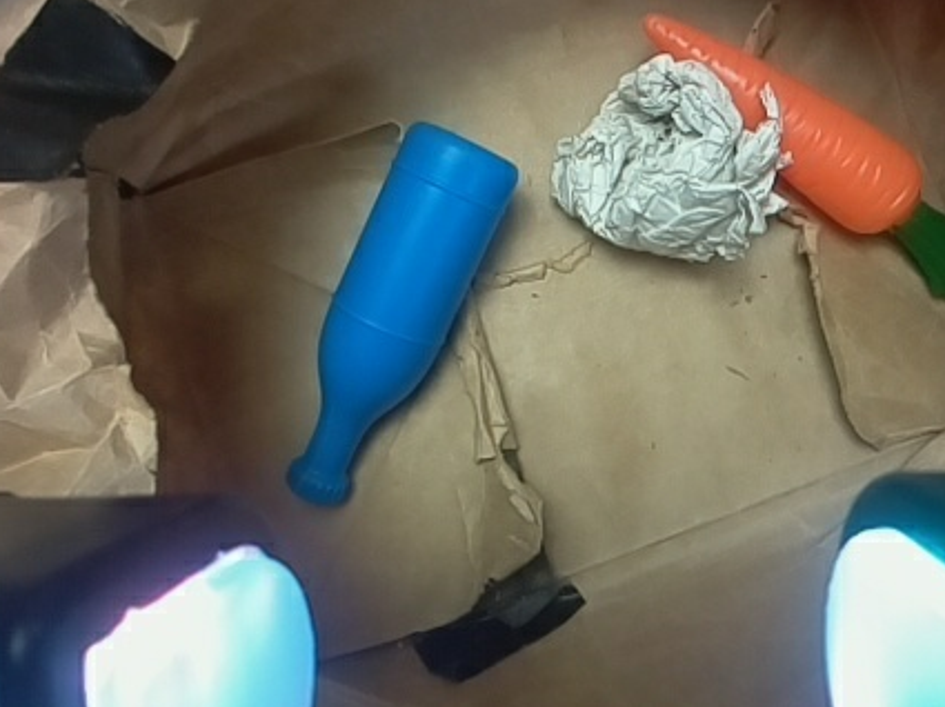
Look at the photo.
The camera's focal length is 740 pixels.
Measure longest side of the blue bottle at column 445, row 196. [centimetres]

11.4 centimetres

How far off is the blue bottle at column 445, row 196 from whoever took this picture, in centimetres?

19.6 centimetres

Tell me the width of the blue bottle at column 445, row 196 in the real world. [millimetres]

33 millimetres

